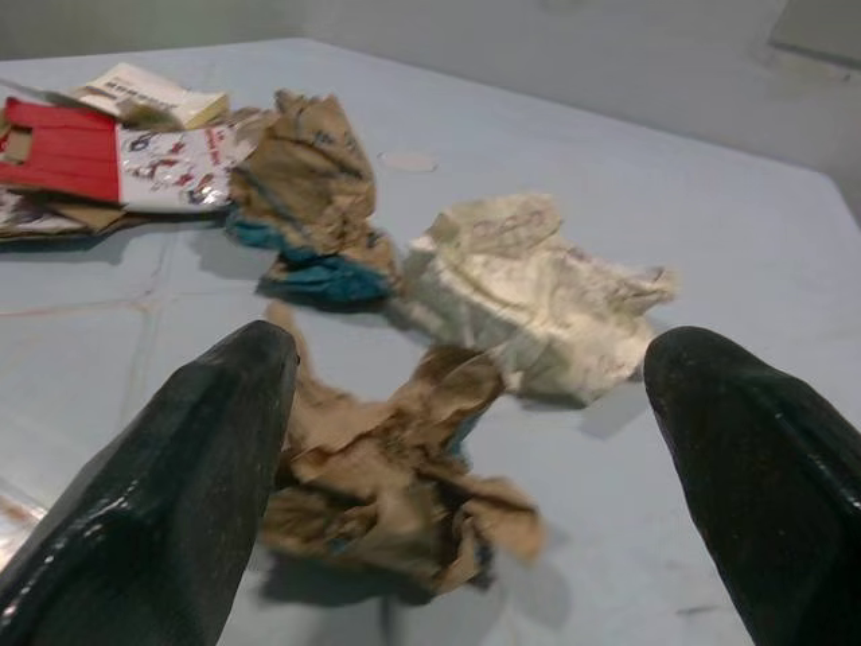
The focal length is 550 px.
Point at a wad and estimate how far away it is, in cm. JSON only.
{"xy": [392, 479], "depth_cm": 14.0}
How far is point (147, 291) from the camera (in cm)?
25.3
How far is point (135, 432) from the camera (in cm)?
6.3
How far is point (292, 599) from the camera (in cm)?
15.2
